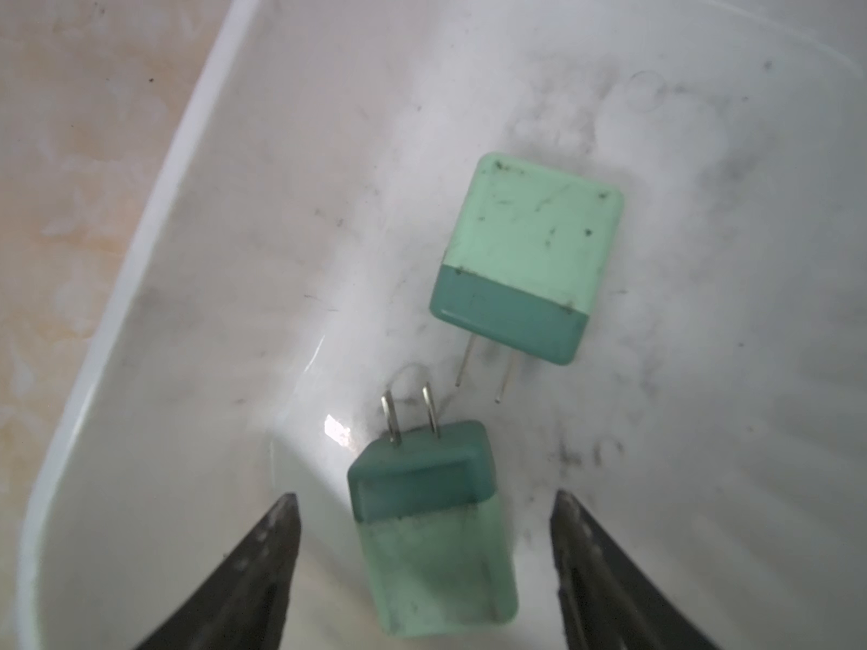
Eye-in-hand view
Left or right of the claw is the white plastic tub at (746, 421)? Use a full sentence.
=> The lateral correction needed for the white plastic tub at (746, 421) is to the right.
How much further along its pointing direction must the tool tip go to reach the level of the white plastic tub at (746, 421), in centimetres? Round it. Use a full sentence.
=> Along the gripper's pointing direction, the white plastic tub at (746, 421) lies ahead of the fingertips by 2 centimetres.
